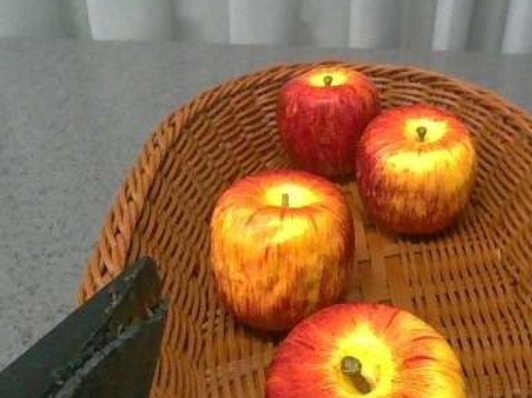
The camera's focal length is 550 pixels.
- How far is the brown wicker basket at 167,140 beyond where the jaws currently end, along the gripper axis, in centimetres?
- about 20.3 centimetres
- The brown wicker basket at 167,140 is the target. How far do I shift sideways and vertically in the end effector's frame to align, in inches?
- 4.1 inches left, then 3.5 inches down
